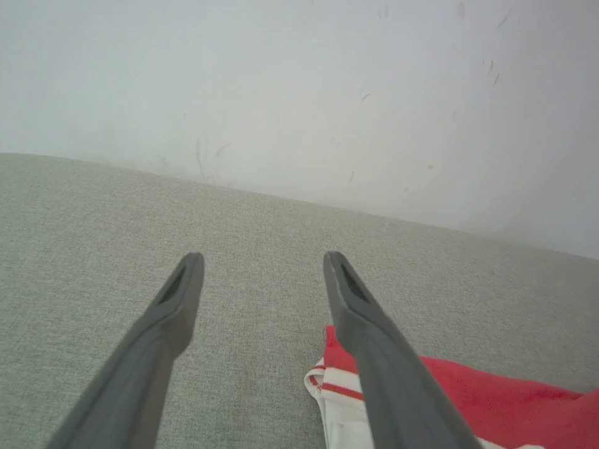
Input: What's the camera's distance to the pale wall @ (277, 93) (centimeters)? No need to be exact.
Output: Close to 46 cm.
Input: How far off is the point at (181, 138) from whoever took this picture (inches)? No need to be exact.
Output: I'd say 19 in.
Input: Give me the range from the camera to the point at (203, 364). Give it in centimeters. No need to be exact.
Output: 19 cm, roughly.
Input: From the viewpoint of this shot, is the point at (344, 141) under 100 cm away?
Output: yep
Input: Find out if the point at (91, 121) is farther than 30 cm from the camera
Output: yep
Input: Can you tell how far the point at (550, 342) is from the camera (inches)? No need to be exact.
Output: It's 11 in away.
